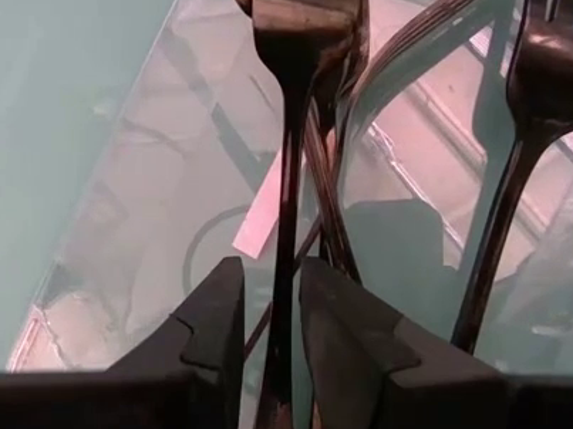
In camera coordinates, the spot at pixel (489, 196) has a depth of 132 millimetres.
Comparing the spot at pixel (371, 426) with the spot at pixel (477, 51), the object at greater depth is the spot at pixel (477, 51).
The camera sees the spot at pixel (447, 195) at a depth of 134 millimetres.
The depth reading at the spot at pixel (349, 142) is 140 millimetres.
